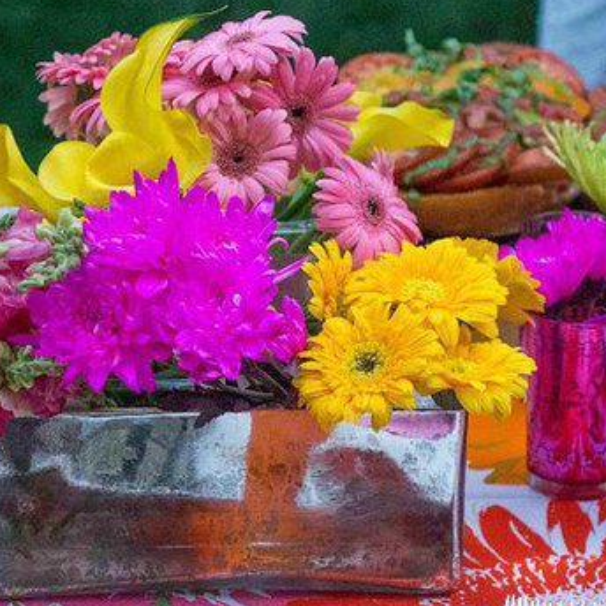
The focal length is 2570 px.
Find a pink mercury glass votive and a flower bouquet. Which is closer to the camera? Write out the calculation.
Pink mercury glass votive: at (580, 404), depth ≈ 150.5 cm
Flower bouquet: at (199, 339), depth ≈ 127.1 cm
Depths: 127.1 < 150.5
Answer: flower bouquet
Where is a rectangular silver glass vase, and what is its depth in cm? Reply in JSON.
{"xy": [215, 502], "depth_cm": 139.4}
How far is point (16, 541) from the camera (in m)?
1.397
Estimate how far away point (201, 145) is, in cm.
138.4
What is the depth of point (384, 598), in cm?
142.1
